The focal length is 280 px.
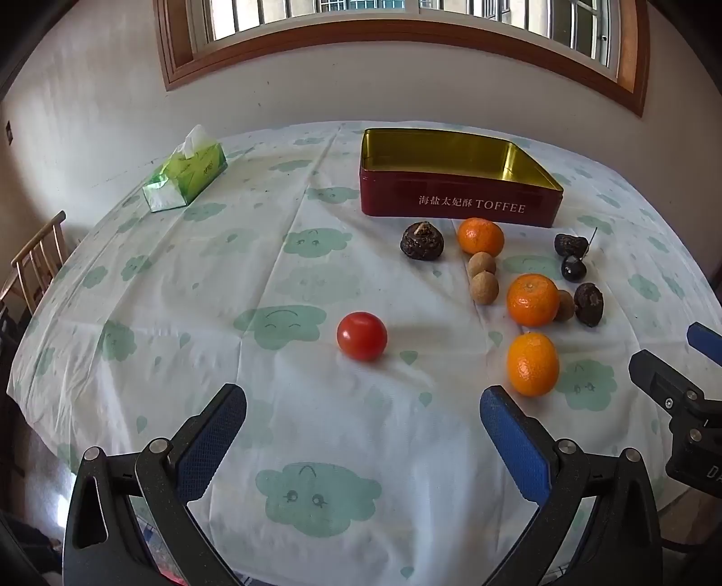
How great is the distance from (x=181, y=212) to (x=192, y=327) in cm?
23.4

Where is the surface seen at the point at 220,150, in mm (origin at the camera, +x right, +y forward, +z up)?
(-248, 385, 270)

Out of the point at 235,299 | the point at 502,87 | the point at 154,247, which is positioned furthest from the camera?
the point at 502,87

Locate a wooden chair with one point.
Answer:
[38,262]

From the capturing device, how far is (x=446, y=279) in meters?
0.220

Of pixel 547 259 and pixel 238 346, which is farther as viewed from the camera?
pixel 547 259

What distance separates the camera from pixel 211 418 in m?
0.079

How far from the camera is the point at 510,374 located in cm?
15.2

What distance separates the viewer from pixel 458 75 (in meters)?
0.502

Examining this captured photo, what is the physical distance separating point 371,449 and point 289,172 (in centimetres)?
37.5

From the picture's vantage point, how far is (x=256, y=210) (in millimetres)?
303

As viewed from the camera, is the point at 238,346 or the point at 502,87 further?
the point at 502,87

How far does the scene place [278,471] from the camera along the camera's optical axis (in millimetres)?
131

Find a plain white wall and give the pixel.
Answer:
[112, 91]

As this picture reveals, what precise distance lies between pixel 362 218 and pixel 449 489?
0.823 ft

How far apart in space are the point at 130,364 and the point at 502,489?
0.290 meters

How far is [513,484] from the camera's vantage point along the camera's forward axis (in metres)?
0.117

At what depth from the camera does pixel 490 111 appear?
562 mm

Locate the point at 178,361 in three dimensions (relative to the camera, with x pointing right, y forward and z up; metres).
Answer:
(-0.143, 0.177, -0.043)
